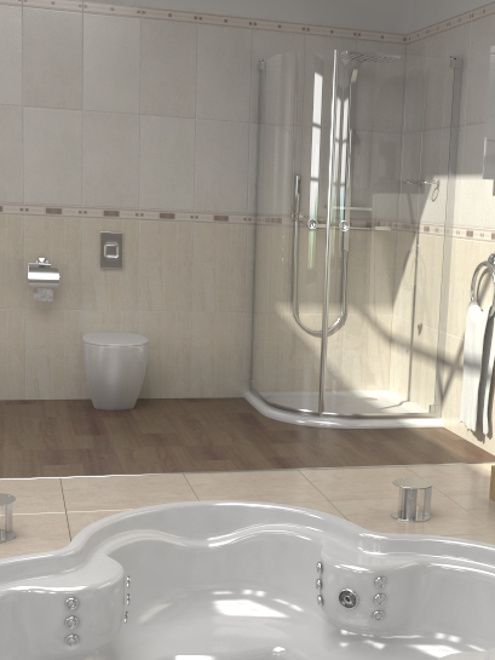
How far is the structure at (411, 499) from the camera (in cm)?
407.5
